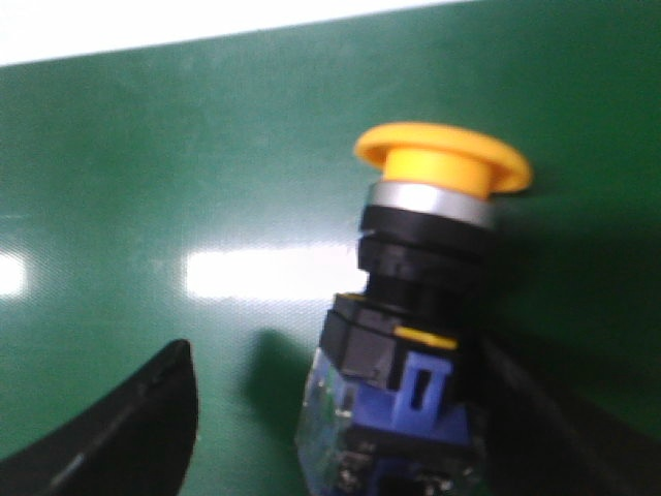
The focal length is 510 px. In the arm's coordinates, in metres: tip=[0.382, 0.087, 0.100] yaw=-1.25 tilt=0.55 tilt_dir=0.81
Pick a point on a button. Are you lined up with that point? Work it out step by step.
Button: pixel (413, 331)
Spot straight below the gripper: (340, 375)
Gap right in the image ≈ 0.021 m
Gap up in the image ≈ 0.011 m
Image right, in the arm's axes = (cos(yaw), sin(yaw)) = (cos(-1.25), sin(-1.25)) = (0.315, -0.949)
Image up, in the arm's axes = (-sin(yaw), cos(yaw)) = (0.949, 0.315)
Move = gap right * image right + gap up * image up = 0.021 * (0.315, -0.949) + 0.011 * (0.949, 0.315) = (0.017, -0.016) m
New position = tip + move = (0.382, 0.087) + (0.017, -0.016) = (0.399, 0.071) m
Distance to move = sqrt(0.017^2 + (-0.016)^2) = 0.023 m
Lined up (within 0.02 m)? 0.023 >= 0.02, so no
